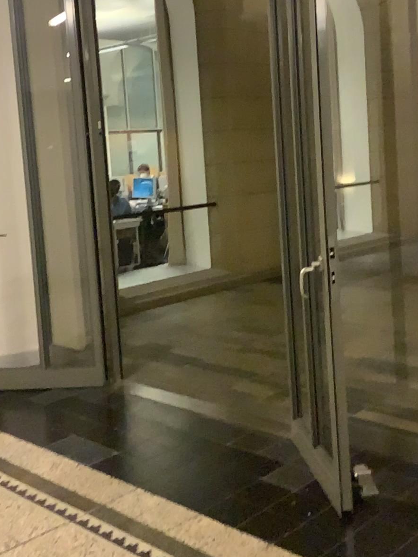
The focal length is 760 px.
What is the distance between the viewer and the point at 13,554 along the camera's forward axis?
3039 millimetres

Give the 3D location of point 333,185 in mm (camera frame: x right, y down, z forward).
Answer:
(506, -378, 3052)

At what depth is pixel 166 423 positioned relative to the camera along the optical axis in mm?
4315

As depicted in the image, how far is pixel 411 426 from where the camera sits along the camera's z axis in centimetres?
400

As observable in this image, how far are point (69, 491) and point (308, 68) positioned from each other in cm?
216

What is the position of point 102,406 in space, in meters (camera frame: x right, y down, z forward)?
(-0.65, 0.77, 4.67)

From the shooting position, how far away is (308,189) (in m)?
3.04

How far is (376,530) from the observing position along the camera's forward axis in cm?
304

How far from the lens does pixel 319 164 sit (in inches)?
118

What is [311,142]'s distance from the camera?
9.72 ft

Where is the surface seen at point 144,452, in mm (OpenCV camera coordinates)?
(-327, 880, 3954)

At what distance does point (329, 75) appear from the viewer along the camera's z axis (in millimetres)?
2915

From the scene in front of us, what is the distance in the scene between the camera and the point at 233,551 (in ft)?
9.73
